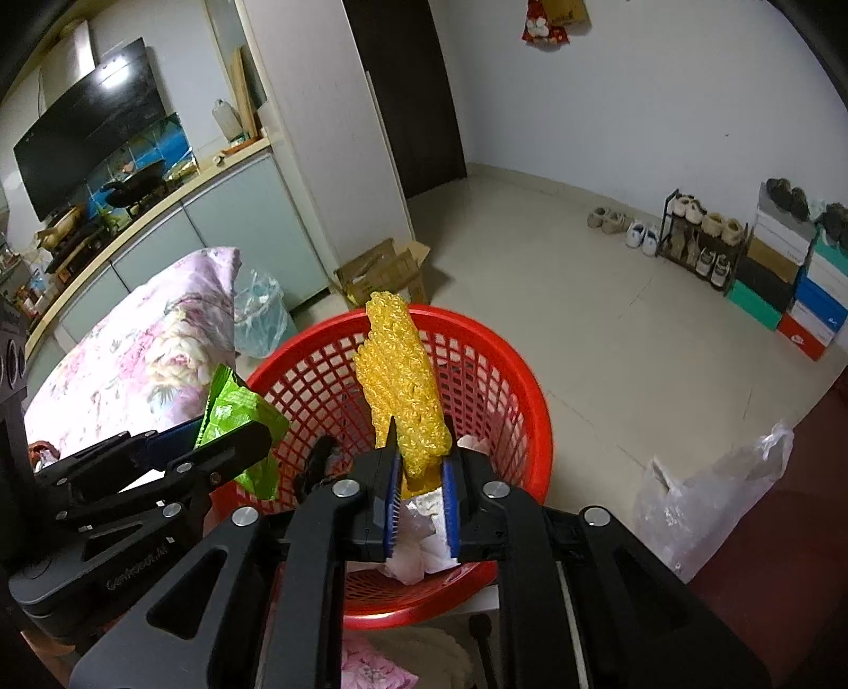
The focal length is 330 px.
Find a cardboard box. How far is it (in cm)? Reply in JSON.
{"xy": [390, 266], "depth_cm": 105.4}
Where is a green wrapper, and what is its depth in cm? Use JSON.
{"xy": [231, 405], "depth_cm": 13.7}
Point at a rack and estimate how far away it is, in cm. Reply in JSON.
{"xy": [676, 223], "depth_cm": 102.5}
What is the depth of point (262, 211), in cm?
104.9
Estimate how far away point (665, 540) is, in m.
0.42
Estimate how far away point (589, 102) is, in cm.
112.3
